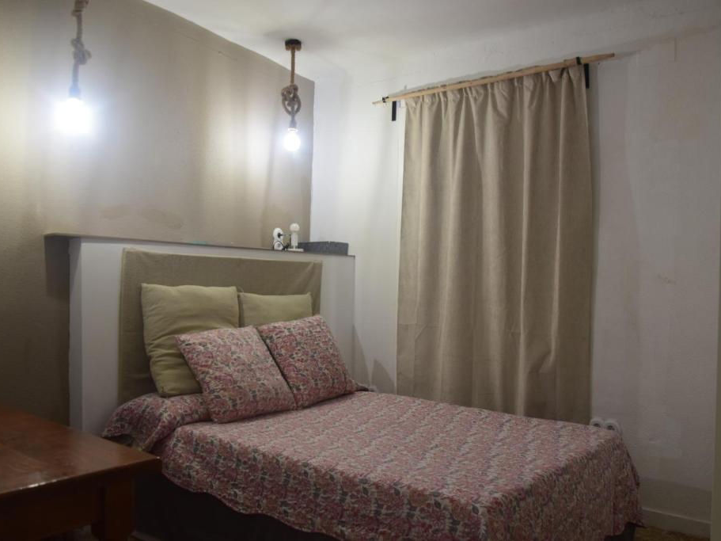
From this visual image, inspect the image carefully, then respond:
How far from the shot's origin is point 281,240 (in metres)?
3.58

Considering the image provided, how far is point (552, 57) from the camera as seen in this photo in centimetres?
311

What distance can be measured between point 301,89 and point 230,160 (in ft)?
2.74

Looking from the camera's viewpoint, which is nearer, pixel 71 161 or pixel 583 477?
pixel 583 477

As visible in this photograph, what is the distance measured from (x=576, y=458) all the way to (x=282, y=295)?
73.0 inches

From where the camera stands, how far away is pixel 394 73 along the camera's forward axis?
370cm

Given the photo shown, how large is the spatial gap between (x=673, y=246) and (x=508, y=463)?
1.51 m

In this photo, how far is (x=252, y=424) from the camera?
239 centimetres

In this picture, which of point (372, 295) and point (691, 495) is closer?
point (691, 495)

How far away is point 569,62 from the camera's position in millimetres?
2960

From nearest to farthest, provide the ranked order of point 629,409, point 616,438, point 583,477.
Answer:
point 583,477, point 616,438, point 629,409

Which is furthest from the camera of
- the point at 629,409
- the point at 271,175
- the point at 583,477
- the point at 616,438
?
the point at 271,175

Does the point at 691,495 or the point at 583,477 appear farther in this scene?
the point at 691,495

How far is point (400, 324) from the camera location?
3522mm

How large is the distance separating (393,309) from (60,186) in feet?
6.49

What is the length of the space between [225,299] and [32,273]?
0.83 metres

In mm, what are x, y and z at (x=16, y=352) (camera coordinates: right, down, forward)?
(-1446, 343, 2443)

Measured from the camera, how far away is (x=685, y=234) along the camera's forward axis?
2.71m

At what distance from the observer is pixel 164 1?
9.67 ft

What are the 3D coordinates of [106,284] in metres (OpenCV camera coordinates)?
(-1.11, 0.06, 2.53)

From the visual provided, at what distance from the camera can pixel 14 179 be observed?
245cm

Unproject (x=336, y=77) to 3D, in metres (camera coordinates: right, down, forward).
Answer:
(-0.16, -1.31, 3.89)

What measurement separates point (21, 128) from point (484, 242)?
7.54 feet
